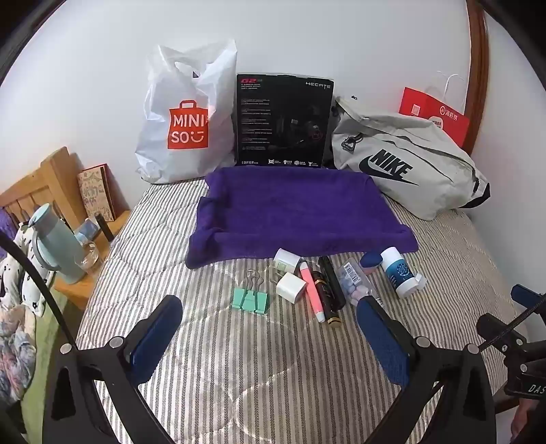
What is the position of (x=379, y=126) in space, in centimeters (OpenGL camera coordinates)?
(24.4, 24.7, -37.5)

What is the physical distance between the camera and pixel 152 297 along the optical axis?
0.25 metres

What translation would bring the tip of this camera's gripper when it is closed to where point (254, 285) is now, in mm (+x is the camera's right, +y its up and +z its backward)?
(-21, -29, -142)

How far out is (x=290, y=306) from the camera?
9.94 inches

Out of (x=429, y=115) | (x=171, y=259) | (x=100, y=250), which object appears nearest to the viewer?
(x=171, y=259)

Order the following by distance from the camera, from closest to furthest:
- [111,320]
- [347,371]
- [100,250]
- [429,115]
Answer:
[347,371] → [111,320] → [429,115] → [100,250]

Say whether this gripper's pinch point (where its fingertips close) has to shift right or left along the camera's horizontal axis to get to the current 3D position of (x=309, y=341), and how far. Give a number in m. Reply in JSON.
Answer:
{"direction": "right", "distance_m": 0.045}

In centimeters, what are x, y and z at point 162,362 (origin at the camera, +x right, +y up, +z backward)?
(-12.5, -14.6, -18.8)

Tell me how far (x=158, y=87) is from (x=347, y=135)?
434mm

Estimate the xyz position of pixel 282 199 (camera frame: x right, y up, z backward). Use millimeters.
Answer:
(24, 72, -399)

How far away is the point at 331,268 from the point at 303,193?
196mm

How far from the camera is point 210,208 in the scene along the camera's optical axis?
1.061ft

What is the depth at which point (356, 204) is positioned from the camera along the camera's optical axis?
401 mm

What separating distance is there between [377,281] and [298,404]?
20.3cm

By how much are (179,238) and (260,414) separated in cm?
28.6

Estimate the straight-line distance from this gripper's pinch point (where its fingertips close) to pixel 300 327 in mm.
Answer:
130

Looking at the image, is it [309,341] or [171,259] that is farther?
[171,259]

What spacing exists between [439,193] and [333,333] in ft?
1.18

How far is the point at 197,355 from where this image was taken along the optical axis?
201mm

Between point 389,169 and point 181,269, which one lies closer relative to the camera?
point 181,269

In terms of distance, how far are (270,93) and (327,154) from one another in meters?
0.23

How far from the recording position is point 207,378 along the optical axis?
7.19 inches

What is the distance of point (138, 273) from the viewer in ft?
0.90

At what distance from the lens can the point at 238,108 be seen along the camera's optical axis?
0.39 meters

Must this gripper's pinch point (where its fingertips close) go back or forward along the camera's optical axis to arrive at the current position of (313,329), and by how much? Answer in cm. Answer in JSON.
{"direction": "forward", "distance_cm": 10.0}

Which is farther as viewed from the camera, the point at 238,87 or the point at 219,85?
the point at 238,87

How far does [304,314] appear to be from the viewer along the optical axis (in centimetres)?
24.6
